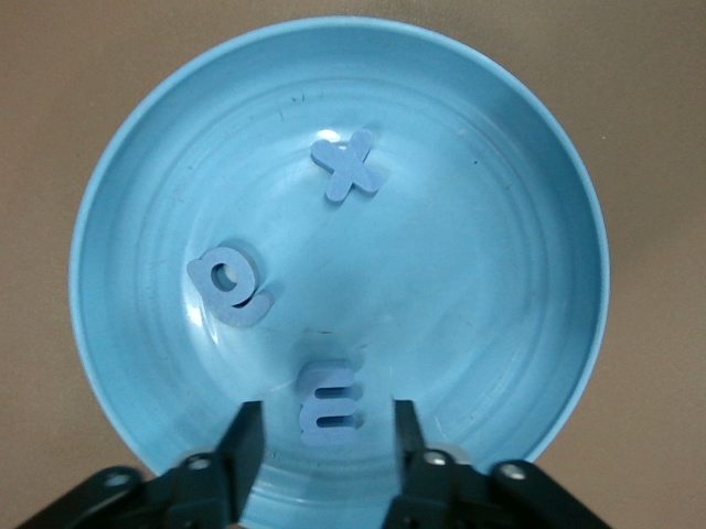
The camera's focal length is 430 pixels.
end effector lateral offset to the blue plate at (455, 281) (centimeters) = right: 5.3
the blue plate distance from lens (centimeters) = 18.0
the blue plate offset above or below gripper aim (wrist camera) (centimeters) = up: 5.1
